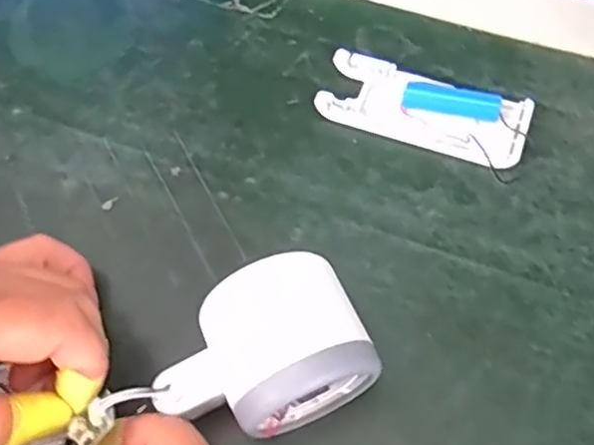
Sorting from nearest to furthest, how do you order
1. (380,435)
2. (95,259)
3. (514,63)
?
(380,435), (95,259), (514,63)

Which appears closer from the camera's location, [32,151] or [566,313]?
[566,313]

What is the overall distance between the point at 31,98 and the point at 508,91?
0.26 m

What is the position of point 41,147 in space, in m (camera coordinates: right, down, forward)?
(-0.135, -0.040, 0.340)

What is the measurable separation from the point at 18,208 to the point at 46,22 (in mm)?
123

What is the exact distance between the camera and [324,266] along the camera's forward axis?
252 mm

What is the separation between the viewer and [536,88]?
33.9cm

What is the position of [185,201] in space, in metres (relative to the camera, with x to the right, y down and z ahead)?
(-0.056, -0.011, 0.323)

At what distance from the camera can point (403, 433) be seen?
0.881ft

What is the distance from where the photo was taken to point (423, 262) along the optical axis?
0.30m

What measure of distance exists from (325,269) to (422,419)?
0.08 m

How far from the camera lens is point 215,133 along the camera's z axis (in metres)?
0.34

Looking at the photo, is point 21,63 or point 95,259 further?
point 21,63

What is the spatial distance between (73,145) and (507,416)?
0.25 metres

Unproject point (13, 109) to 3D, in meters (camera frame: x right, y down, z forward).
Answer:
(-0.155, -0.062, 0.350)

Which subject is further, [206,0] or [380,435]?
[206,0]

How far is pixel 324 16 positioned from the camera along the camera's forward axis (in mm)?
369

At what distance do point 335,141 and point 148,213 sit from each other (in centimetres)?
10.2

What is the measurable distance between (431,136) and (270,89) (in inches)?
3.56

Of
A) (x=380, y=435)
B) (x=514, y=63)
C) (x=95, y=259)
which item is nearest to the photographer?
(x=380, y=435)

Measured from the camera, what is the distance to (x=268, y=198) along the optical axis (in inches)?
12.57

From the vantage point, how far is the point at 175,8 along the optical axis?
37.7 cm

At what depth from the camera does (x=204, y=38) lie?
0.37 meters
